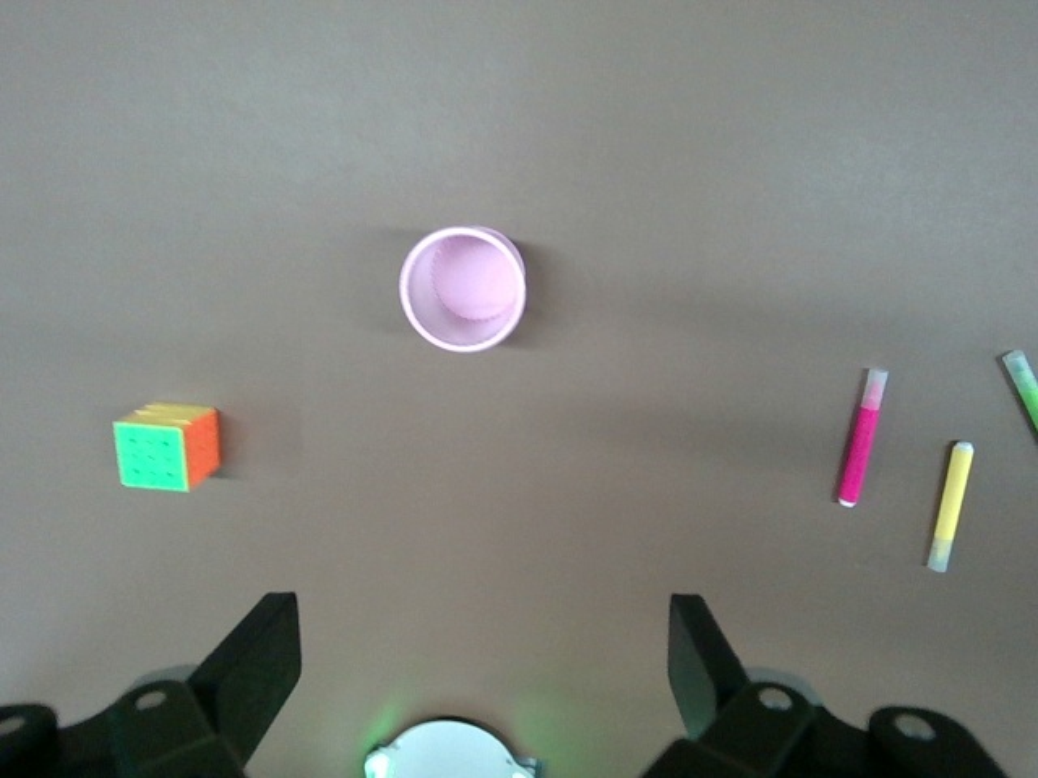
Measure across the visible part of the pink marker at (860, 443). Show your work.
Actual span ≈ 13.1 cm
Opposite edges: (846, 507), (878, 369)
Span in pixels = √((878 − 846)² + (507 − 369)²) = 142 px
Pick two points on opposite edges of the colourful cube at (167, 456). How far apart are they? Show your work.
Actual span ≈ 8.3 cm
Opposite edges: (167, 402), (167, 490)
Span in pixels = 490 − 402 = 88 px
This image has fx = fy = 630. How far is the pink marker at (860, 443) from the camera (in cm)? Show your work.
Depth = focal length × actual span / span in pixels = 630 × 13.1 / 142 = 58.1 cm
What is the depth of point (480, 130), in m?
0.509
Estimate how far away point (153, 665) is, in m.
0.678
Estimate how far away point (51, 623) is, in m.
0.665
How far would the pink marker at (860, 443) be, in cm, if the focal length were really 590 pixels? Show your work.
Depth = focal length × actual span / span in pixels = 590 × 13.1 / 142 = 54.4 cm
